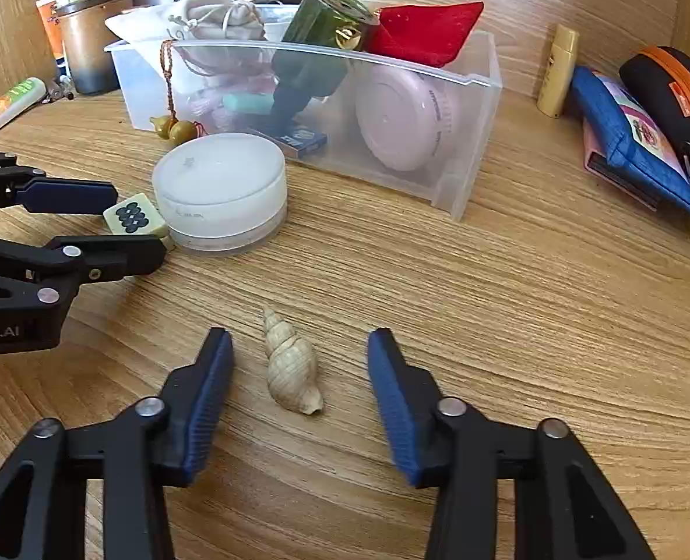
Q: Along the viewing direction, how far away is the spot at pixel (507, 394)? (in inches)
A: 5 in
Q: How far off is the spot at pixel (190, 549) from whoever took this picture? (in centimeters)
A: 8 cm
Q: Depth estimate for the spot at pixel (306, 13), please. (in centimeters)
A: 14 cm
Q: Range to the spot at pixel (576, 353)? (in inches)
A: 5 in
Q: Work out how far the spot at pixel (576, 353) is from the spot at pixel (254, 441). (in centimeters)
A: 14 cm
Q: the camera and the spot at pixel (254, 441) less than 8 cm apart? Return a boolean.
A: False
